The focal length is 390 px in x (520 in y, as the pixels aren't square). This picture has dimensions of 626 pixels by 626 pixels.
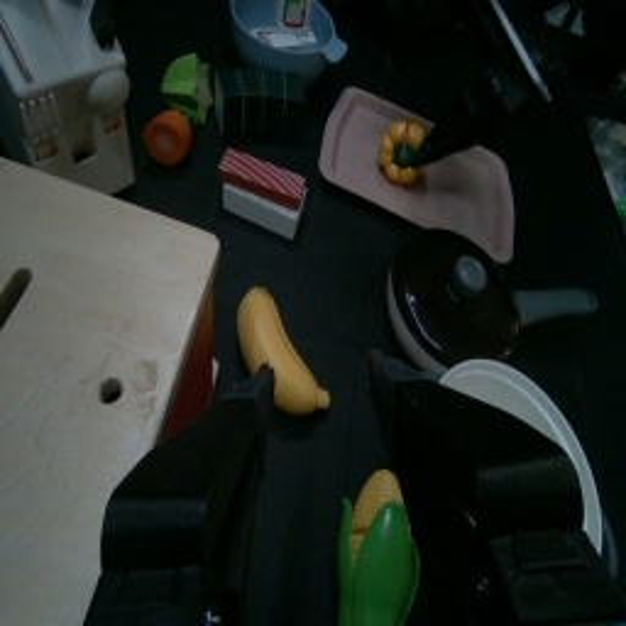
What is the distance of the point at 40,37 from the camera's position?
239mm

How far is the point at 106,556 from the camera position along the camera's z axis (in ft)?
0.224

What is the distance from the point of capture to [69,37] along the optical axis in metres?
0.247

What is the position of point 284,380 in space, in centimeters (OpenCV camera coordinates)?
(-2.0, 3.3, 26.0)

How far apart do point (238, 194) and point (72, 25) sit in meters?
0.144

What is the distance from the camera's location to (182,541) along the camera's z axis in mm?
69

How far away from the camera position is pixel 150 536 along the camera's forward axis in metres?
0.069

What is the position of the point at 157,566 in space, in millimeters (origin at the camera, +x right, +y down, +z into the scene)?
(-28, 34, 69)

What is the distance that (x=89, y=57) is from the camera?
0.251m

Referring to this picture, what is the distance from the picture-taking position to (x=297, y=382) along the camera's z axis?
0.261m

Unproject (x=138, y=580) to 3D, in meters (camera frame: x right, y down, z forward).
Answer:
(-0.032, 0.036, 0.068)

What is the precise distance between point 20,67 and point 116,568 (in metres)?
0.269

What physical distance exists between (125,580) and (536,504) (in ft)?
0.250

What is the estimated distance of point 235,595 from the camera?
0.318 feet

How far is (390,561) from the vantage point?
19.8cm

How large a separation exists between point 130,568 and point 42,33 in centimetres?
27.7
